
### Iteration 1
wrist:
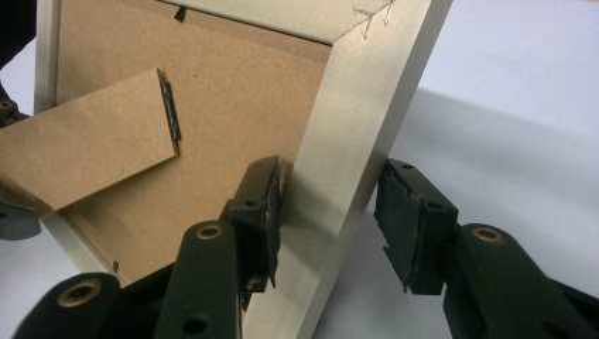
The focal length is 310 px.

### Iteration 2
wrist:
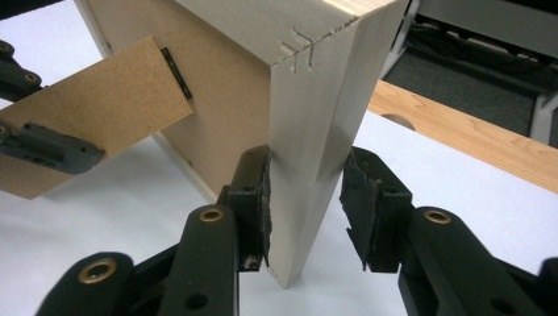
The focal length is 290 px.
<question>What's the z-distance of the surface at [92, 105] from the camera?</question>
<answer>roughly 6.9 inches</answer>
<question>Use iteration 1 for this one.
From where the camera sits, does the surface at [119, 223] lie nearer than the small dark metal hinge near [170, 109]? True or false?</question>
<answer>false</answer>
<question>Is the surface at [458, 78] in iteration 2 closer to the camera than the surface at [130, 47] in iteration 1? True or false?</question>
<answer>false</answer>
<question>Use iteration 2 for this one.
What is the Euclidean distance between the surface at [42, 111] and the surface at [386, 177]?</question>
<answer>roughly 7.8 inches</answer>
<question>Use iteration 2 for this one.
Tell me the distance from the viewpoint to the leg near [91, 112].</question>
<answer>roughly 6.9 inches</answer>
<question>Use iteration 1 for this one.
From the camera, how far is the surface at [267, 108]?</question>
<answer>roughly 4.3 inches</answer>
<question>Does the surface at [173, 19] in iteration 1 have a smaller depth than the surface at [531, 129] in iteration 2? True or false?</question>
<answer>true</answer>
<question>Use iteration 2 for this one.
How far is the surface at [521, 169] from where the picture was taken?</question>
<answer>roughly 12.8 inches</answer>
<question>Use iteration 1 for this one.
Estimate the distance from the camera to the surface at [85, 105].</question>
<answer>roughly 6.4 inches</answer>
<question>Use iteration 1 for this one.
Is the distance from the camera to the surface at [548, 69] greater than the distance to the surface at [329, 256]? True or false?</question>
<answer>true</answer>
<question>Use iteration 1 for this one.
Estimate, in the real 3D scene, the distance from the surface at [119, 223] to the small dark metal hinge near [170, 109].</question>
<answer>roughly 3.3 inches</answer>
